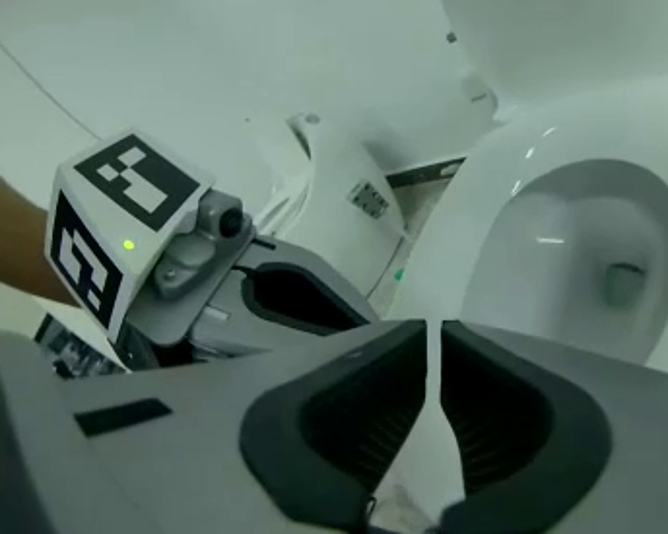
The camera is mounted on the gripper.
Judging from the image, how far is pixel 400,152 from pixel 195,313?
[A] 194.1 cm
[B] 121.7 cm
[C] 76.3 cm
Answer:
[B] 121.7 cm
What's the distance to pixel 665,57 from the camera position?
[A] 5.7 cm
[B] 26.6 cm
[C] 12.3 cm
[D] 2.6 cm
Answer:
[C] 12.3 cm
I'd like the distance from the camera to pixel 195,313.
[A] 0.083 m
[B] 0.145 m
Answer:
[B] 0.145 m
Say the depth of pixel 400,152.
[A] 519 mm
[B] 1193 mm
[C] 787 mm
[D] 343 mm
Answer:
[B] 1193 mm
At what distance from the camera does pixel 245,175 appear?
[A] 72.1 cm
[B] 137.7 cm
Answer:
[B] 137.7 cm
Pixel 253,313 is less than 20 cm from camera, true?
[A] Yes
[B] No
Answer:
[A] Yes
